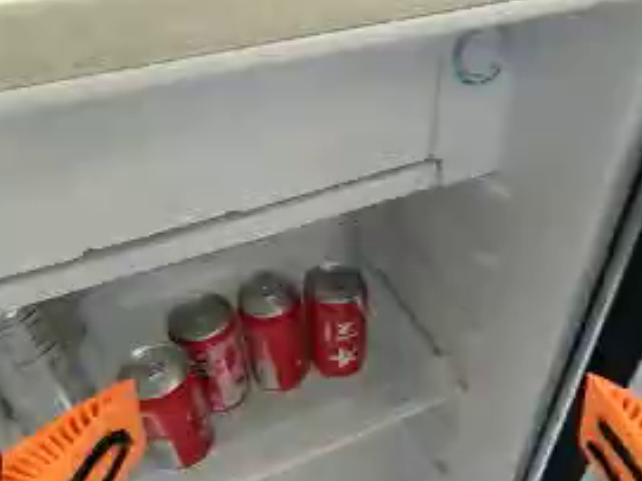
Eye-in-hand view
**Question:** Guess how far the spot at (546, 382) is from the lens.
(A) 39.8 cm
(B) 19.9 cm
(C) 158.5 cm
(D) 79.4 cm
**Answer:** A

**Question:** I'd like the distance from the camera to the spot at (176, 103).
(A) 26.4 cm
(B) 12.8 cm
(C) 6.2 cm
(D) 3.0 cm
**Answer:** A

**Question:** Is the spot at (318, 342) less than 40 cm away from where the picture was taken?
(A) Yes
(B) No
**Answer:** B

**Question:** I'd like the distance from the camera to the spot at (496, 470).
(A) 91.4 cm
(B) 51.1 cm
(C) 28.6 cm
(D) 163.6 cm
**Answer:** B

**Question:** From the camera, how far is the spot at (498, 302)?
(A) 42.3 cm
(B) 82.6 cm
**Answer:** A

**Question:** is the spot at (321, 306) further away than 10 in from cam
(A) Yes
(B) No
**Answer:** A

